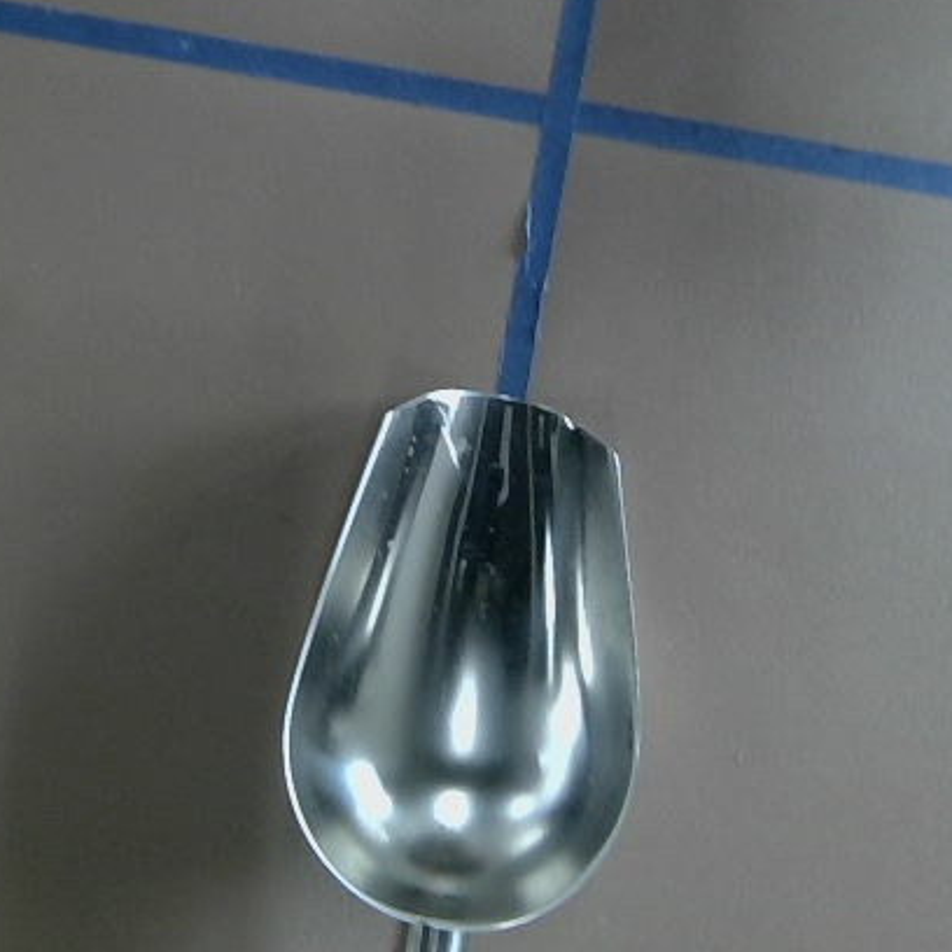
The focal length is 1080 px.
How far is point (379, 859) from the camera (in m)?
0.30
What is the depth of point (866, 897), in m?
0.34
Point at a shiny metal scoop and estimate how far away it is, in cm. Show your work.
Position in the image: (465, 694)
Edge pixels: (408, 947), (543, 409)
Apparent span = √((543 − 408)² + (947 − 409)²) = 555 px
True span ≈ 17.1 cm
Distance = focal length × true span / apparent span = 1080 × 17.1 / 555 = 33.3 cm
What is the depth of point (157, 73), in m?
0.34
